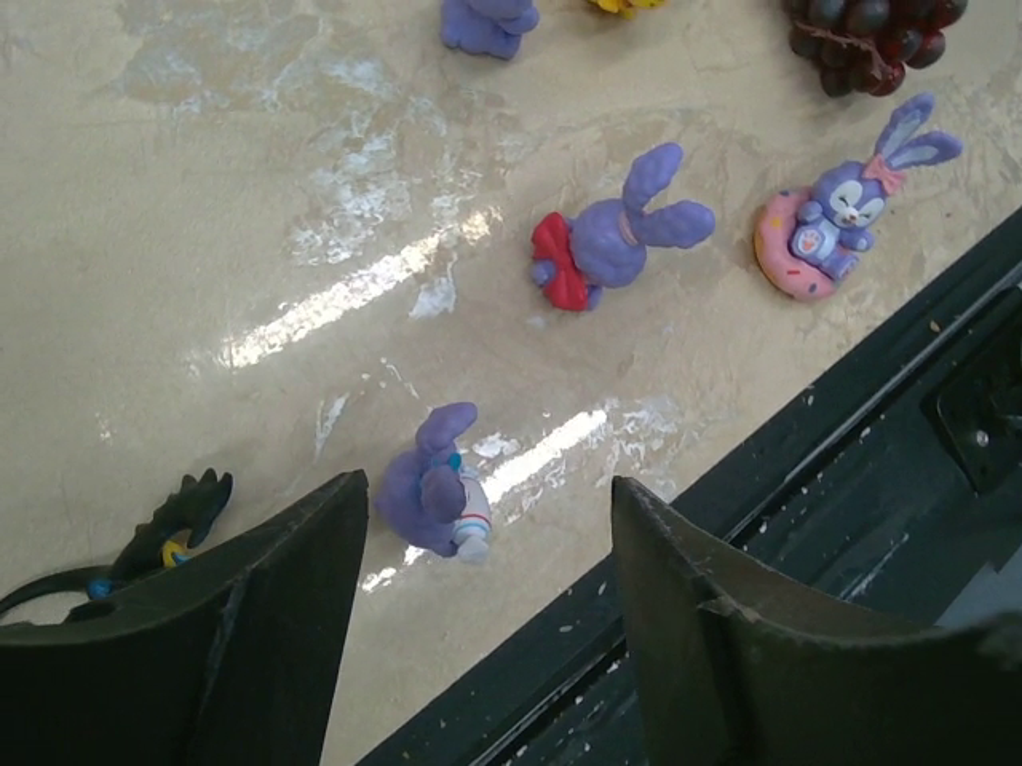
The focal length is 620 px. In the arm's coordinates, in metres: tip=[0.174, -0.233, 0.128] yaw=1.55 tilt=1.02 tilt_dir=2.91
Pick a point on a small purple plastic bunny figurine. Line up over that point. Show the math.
Small purple plastic bunny figurine: pixel (423, 498)
Going straight down, the gripper lands at: (457, 488)
Offset right in the image ≈ -0.007 m
Offset up in the image ≈ -0.003 m
Image right, in the arm's axes = (cos(yaw), sin(yaw)) = (cos(1.55), sin(1.55)) = (0.021, 1.000)
Image up, in the arm's axes = (-sin(yaw), cos(yaw)) = (-1.000, 0.021)
Move = offset right × image right + offset up × image up = -0.007 × (0.021, 1.000) + (-0.003) × (-1.000, 0.021) = (0.003, -0.007) m
New position = tip + move = (0.174, -0.233) + (0.003, -0.007) = (0.177, -0.240) m
Length of the move = √(0.003² + (-0.007)²) = 0.008 m
Lined up before moving (within 0.02 m)? 0.008 < 0.02, so yes
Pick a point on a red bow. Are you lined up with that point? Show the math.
Red bow: pixel (566, 291)
Going straight down, the gripper lands at: (457, 488)
Offset right in the image ≈ 0.063 m
Offset up in the image ≈ 0.082 m
Image right, in the arm's axes = (cos(yaw), sin(yaw)) = (cos(1.55), sin(1.55)) = (0.021, 1.000)
Image up, in the arm's axes = (-sin(yaw), cos(yaw)) = (-1.000, 0.021)
Move = offset right × image right + offset up × image up = 0.063 × (0.021, 1.000) + 0.082 × (-1.000, 0.021) = (-0.081, 0.065) m
New position = tip + move = (0.174, -0.233) + (-0.081, 0.065) = (0.093, -0.168) m
Length of the move = √((-0.081)² + 0.065²) = 0.104 m
Lined up (within 0.02 m)? 0.104 ≥ 0.02, so no
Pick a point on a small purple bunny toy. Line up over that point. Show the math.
Small purple bunny toy: pixel (491, 27)
Going straight down, the gripper lands at: (457, 488)
Offset right in the image ≈ 0.026 m
Offset up in the image ≈ 0.195 m
Image right, in the arm's axes = (cos(yaw), sin(yaw)) = (cos(1.55), sin(1.55)) = (0.021, 1.000)
Image up, in the arm's axes = (-sin(yaw), cos(yaw)) = (-1.000, 0.021)
Move = offset right × image right + offset up × image up = 0.026 × (0.021, 1.000) + 0.195 × (-1.000, 0.021) = (-0.194, 0.030) m
New position = tip + move = (0.174, -0.233) + (-0.194, 0.030) = (-0.020, -0.203) m
Length of the move = √((-0.194)² + 0.030²) = 0.196 m
Lined up before moving (within 0.02 m)? 0.196 ≥ 0.02, so no
